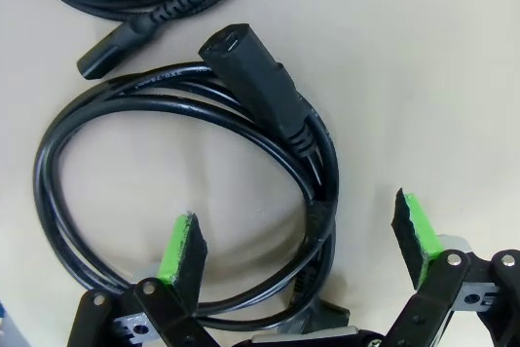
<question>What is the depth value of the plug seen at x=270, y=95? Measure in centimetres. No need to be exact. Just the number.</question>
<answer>12</answer>
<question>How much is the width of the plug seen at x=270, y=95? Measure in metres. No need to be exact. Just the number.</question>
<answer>0.02</answer>
